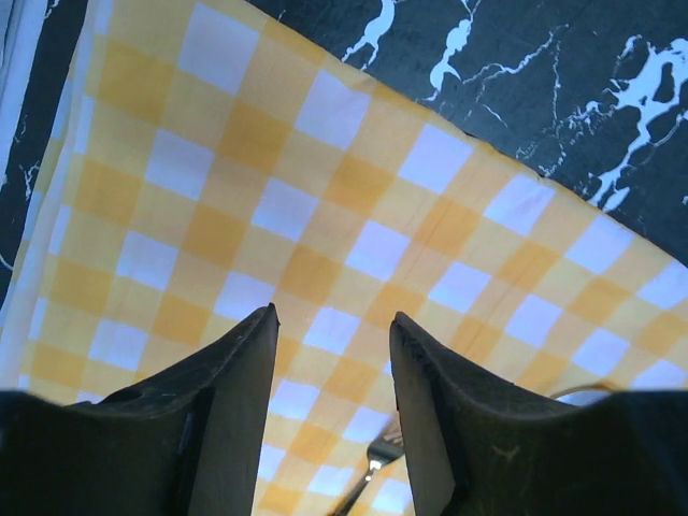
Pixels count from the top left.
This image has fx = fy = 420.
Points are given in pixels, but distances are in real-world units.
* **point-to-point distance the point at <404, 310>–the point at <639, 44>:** 16 cm
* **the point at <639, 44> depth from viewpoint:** 18 cm
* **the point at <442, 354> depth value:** 10 cm
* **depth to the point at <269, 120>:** 18 cm
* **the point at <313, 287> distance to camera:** 22 cm
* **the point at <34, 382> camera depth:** 23 cm
